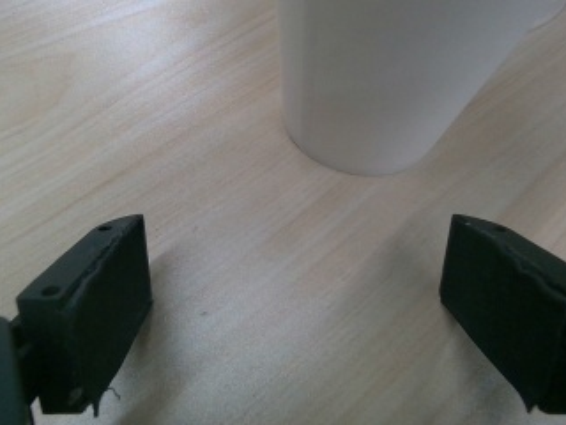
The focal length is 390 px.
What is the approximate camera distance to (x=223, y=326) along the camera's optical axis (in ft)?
0.333

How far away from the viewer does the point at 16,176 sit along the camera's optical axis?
11.9 centimetres

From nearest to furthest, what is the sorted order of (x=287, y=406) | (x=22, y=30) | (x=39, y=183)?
(x=287, y=406)
(x=39, y=183)
(x=22, y=30)

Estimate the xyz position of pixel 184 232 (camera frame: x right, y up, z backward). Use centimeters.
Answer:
(-3.0, -0.6, -11.4)

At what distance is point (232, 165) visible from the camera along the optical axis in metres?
0.126

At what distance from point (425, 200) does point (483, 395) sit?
0.181 feet

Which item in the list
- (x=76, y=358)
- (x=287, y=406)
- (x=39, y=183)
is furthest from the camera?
(x=39, y=183)

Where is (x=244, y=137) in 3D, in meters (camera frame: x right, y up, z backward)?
(-0.013, 0.026, -0.132)

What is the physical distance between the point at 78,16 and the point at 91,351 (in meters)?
0.153

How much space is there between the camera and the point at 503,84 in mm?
150

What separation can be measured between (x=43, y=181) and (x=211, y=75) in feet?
0.231

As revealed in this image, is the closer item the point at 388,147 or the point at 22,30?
the point at 388,147

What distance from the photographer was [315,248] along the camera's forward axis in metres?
0.113

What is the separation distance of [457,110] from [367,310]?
6.0cm

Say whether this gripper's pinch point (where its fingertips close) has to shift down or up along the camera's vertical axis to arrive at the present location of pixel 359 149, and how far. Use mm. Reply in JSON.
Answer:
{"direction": "up", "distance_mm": 26}

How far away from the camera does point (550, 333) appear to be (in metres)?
0.065

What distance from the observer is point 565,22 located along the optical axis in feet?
0.556

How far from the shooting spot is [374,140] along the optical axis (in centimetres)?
11.0

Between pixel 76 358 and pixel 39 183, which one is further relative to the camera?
pixel 39 183

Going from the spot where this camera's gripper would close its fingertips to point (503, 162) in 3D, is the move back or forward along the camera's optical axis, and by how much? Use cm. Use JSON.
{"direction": "forward", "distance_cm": 1.8}

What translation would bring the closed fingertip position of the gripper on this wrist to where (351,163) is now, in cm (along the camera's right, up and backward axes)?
(1.9, 2.3, -0.8)

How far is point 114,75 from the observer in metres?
0.142

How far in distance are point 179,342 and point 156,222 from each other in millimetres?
37

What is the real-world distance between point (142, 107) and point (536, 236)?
0.136 metres

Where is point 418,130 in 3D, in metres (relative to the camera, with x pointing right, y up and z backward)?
(0.037, 0.023, -0.108)

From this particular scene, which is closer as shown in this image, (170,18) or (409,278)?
(409,278)

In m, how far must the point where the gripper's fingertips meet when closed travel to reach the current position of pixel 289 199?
0.014
